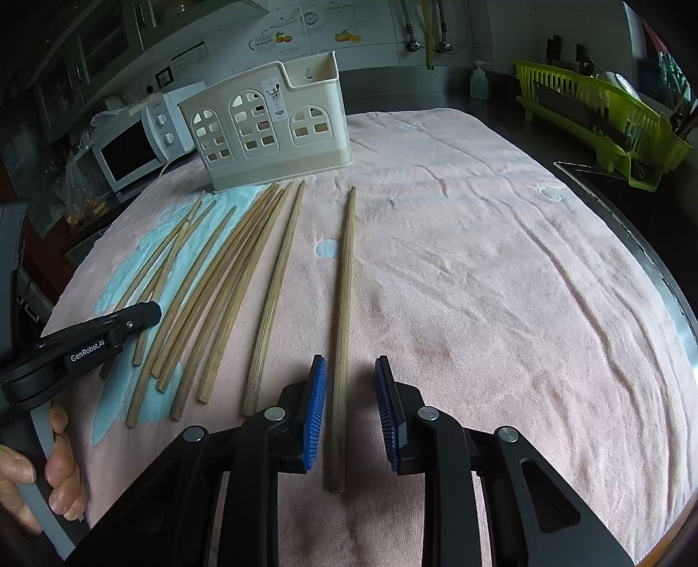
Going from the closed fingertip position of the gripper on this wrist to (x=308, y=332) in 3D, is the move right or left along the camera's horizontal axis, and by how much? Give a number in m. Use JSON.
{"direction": "left", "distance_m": 0.024}

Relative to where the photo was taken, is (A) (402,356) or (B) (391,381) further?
(A) (402,356)

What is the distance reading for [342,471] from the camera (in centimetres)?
9.9

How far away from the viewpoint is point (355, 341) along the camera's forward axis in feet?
0.47

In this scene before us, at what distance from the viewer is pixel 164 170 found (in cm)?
60.1

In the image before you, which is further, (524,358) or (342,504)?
(524,358)

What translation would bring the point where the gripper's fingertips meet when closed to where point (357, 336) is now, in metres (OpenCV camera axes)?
(0.004, -0.015, 0.014)

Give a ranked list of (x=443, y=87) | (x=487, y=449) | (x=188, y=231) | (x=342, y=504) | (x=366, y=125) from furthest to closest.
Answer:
(x=443, y=87), (x=366, y=125), (x=188, y=231), (x=342, y=504), (x=487, y=449)

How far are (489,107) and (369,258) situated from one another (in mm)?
800

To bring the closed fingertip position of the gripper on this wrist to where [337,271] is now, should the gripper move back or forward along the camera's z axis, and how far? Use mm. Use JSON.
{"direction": "forward", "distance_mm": 48}

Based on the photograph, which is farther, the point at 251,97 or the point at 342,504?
the point at 251,97

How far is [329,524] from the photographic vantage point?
82 mm

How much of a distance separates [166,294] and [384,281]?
7.40 inches

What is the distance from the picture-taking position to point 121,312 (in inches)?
5.50

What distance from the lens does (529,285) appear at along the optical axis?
143 millimetres

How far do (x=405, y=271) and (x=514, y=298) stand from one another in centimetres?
7.2

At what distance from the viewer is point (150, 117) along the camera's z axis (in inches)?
21.21

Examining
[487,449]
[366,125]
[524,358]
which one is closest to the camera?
[487,449]

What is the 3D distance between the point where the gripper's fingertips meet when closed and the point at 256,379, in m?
0.05

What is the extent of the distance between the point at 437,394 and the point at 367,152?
12.02 inches

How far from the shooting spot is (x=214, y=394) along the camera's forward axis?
13.3 cm

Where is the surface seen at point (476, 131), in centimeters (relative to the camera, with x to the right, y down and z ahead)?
(21.3, -27.3, 34.7)

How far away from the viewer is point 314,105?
0.23 m

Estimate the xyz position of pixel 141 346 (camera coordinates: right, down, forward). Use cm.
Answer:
(-16.2, 3.9, 16.1)

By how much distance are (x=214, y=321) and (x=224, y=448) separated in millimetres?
120

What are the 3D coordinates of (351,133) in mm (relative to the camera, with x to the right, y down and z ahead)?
(6, -269, 386)
